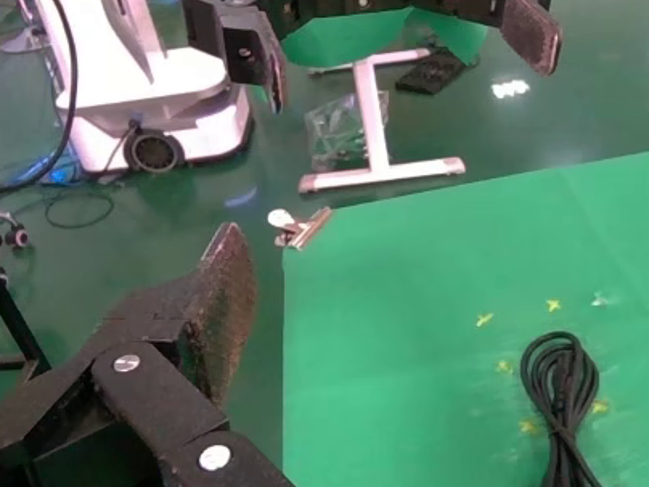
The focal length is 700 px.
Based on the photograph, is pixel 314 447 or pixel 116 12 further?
pixel 116 12

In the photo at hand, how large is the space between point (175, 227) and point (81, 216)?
301 mm

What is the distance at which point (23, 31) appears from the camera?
11.264 ft

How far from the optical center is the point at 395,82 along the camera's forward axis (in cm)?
205.8

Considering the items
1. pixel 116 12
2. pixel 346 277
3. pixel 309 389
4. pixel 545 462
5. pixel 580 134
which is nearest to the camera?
pixel 545 462

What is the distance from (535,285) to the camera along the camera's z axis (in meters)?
0.650

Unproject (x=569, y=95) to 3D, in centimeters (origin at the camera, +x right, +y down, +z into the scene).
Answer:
(64.3, -38.8, 175.3)

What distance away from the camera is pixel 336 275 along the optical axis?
0.701 metres

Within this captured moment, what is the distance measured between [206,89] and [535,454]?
1.771m

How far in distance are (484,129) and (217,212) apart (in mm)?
785

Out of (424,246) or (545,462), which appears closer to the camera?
(545,462)

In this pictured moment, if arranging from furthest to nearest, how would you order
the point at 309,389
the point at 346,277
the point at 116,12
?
the point at 116,12, the point at 346,277, the point at 309,389

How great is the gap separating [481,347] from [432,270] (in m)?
0.114

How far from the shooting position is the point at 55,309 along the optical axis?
71.13 inches

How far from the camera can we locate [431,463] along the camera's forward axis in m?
0.519

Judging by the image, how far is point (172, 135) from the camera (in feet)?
7.075

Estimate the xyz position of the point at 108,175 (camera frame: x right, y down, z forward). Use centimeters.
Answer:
(-65.0, -21.0, 226.0)

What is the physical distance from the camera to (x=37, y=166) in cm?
236.7

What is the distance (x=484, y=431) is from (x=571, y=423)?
6.8 cm

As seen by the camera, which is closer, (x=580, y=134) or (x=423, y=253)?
(x=423, y=253)

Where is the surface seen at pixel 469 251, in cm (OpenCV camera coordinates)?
(14.9, 0.8, 70.5)

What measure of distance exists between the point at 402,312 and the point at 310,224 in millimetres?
176

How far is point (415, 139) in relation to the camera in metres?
1.764
